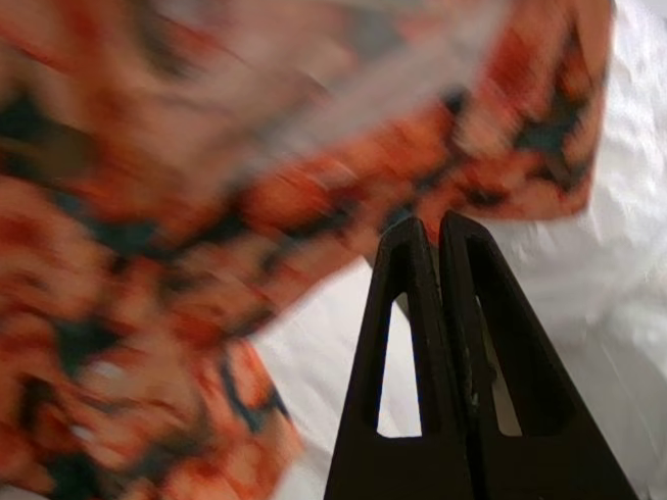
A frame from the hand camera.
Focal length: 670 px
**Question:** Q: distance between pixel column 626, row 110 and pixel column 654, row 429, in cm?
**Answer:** 58.2 centimeters.

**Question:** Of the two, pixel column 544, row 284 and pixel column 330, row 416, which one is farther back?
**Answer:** Pixel column 544, row 284.

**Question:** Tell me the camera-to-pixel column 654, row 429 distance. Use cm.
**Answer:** 112.0 centimeters.

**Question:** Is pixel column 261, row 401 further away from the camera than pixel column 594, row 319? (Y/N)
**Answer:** N.

